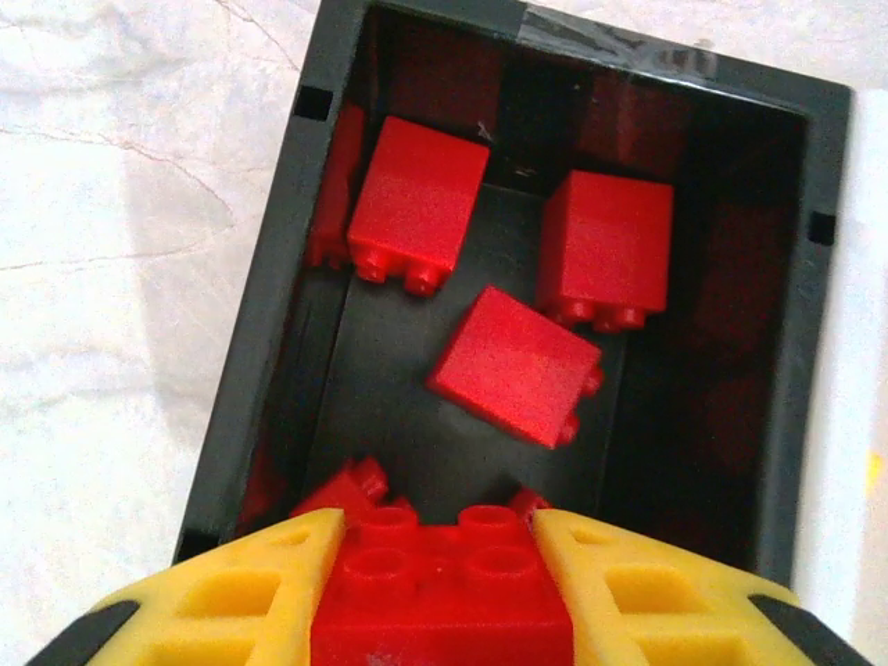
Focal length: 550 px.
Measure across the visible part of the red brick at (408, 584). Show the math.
Real size ≈ 2.8 cm
Edge pixels: (326, 584), (555, 584)
Size in the image = 555 - 326 = 229 px
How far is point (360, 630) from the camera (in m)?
0.059
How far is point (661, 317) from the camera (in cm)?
16.8
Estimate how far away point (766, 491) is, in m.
0.110
